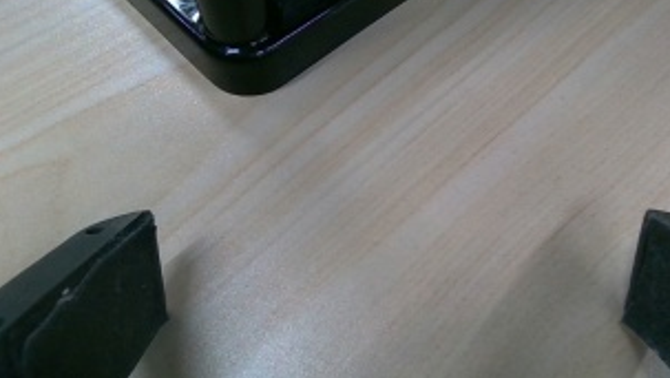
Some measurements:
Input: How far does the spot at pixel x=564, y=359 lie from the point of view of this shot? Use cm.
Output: Approximately 9.1 centimeters
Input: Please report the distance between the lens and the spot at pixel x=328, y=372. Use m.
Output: Approximately 0.091 meters
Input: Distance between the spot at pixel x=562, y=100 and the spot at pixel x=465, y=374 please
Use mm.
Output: Approximately 72 millimeters
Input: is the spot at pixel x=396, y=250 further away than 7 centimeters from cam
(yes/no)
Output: Yes
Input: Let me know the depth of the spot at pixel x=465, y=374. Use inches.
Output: Approximately 3.6 inches
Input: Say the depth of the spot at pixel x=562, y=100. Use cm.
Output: Approximately 11.9 centimeters
